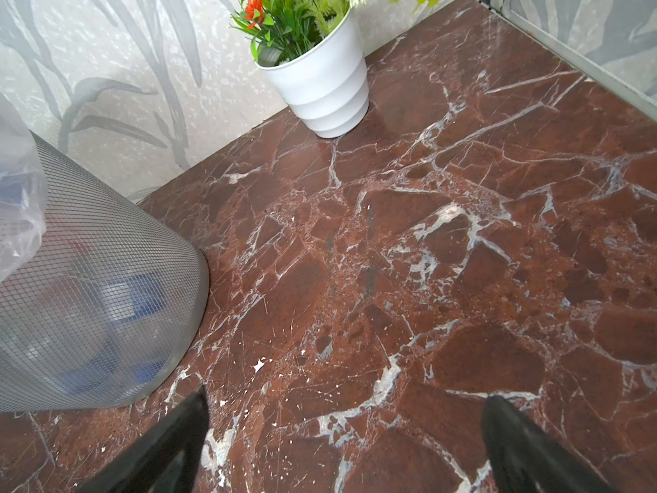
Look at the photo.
Measured left/right from the fingertips, the flower pot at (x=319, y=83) sits 2 cm left.
For the arm to point straight at the flower pot, its up/down shift in the gripper's own frame is 10 cm up.
The forward offset of the flower pot from the gripper's fingertips along the gripper's pointing direction is 30 cm.
